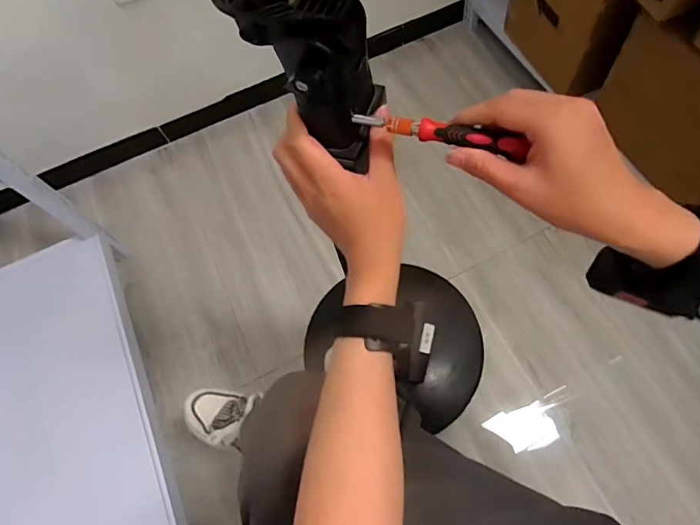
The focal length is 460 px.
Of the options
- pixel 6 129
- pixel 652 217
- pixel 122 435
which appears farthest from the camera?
pixel 6 129

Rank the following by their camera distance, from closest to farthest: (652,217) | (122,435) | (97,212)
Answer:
(652,217)
(122,435)
(97,212)

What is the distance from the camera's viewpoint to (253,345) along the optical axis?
1.148 m

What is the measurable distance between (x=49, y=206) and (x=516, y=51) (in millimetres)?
1257

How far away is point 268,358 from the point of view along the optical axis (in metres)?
1.123

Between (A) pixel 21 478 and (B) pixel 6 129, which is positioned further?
(B) pixel 6 129

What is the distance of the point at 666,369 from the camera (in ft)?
3.350

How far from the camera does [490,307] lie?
110.8 cm

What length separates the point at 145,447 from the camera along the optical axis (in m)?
1.010

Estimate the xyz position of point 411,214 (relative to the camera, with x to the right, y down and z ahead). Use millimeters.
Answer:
(163, -127, 1189)

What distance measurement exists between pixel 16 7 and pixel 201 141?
20.13 inches

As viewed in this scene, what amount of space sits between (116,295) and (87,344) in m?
0.121

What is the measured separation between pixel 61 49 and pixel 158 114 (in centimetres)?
26.2

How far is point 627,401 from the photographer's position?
1.010m

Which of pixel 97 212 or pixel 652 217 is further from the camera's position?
pixel 97 212

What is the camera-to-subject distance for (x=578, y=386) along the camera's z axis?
102.4 centimetres

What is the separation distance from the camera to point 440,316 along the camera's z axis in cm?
106.1

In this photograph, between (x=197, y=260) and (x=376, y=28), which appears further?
(x=376, y=28)

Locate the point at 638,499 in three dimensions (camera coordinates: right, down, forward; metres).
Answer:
(0.579, 0.474, 0.904)

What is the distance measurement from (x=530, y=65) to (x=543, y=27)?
129 mm

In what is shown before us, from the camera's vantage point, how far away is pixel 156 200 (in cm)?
139.4

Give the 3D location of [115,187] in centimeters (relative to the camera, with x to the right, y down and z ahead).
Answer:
(-69.1, -22.8, 143.0)

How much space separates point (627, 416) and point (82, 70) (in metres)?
1.596
